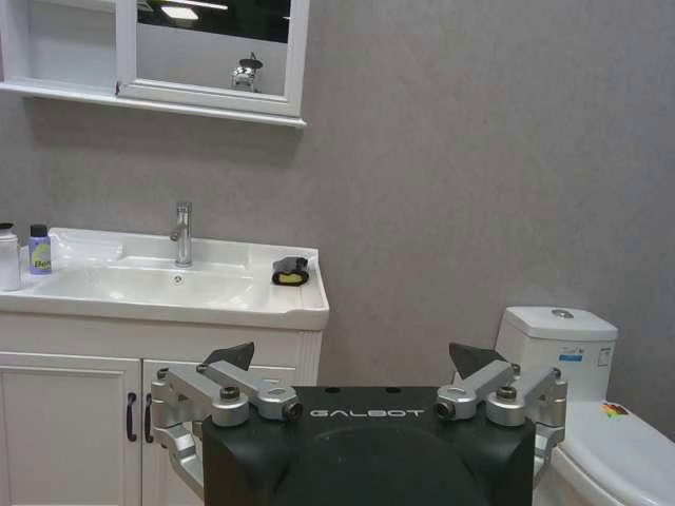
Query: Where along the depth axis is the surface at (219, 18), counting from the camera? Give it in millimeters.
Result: 1056 mm
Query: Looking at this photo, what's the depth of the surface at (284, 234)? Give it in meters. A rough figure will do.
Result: 1.29 m
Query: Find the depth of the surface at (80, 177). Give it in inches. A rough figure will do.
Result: 47 in
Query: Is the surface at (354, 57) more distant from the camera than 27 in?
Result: yep
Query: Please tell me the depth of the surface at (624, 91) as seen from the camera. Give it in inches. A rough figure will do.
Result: 50 in
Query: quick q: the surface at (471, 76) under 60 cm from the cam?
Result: nope
